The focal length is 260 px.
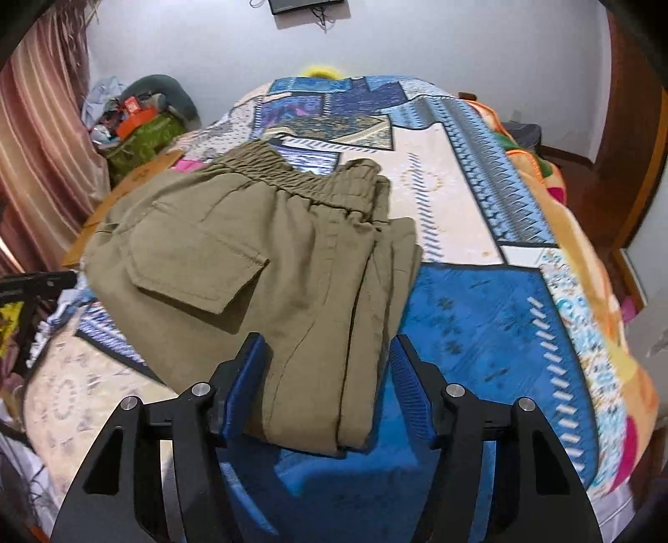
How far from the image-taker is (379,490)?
0.278 feet

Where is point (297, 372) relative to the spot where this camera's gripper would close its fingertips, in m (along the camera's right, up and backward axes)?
(-0.014, -0.006, 0.018)

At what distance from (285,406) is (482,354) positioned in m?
0.127

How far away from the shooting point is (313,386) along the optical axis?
107mm

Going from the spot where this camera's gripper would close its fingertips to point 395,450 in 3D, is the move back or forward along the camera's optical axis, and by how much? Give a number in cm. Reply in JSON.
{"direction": "back", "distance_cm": 2.9}

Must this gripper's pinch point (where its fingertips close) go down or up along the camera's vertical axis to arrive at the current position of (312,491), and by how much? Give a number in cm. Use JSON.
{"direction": "down", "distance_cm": 5.6}

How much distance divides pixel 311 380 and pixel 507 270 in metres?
0.188

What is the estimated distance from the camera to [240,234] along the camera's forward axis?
150mm

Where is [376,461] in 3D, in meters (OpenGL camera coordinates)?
(0.023, -0.084, -0.096)

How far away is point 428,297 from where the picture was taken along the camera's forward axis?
0.177 metres

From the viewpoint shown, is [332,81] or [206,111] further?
[206,111]

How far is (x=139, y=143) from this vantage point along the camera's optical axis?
1105 millimetres

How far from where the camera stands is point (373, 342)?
122 mm

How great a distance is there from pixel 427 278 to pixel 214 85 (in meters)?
1.799

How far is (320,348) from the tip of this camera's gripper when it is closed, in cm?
1.2

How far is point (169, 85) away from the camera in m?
1.077

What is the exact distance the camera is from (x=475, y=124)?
1.108ft

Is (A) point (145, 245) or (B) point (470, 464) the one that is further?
(A) point (145, 245)

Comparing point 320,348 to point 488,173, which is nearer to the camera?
point 320,348

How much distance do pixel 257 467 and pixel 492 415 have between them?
0.320ft

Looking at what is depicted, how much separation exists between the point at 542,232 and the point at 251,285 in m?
0.290

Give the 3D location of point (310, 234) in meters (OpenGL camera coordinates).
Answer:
(-0.010, 0.027, -0.156)

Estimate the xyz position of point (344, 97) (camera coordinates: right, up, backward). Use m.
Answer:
(0.048, 0.488, -0.576)

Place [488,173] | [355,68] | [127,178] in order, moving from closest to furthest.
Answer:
[488,173] → [127,178] → [355,68]

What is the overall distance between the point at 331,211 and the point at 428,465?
0.160 meters

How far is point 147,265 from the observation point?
13.0 cm

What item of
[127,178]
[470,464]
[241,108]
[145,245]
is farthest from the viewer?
[127,178]
